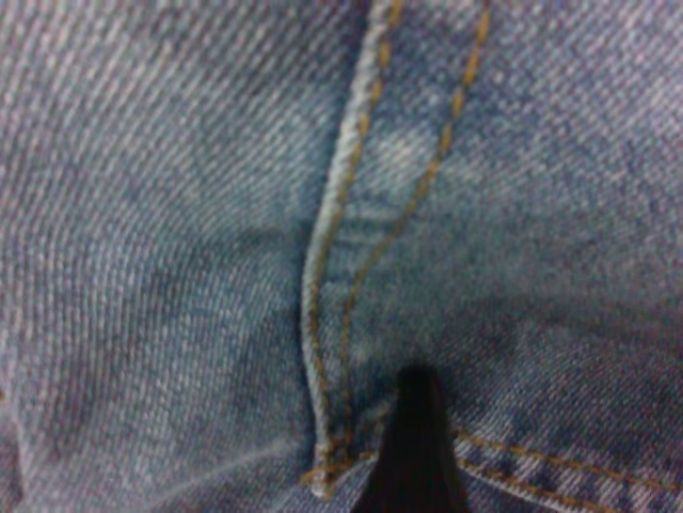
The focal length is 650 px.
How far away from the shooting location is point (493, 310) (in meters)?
0.12

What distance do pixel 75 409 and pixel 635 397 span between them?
98 millimetres

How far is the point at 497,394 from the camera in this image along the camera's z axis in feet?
0.40

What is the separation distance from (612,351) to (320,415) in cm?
5.5

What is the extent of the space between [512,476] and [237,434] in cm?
5.0

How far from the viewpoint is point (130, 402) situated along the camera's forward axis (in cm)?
11.1

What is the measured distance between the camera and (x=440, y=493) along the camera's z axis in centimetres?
8.4

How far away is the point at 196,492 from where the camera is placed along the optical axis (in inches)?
4.67

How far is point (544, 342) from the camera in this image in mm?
122

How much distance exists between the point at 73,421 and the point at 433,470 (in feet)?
0.20

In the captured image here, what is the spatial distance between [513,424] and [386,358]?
0.03 metres

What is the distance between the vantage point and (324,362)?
118 mm

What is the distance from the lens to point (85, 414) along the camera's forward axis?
11.0 centimetres

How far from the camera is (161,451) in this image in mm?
114

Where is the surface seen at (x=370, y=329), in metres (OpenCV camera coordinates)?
(0.004, 0.012, 0.118)

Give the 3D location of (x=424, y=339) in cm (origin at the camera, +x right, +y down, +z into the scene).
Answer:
(1.4, 1.4, 12.1)

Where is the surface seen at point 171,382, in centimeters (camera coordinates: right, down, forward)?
(-3.0, 2.0, 11.1)
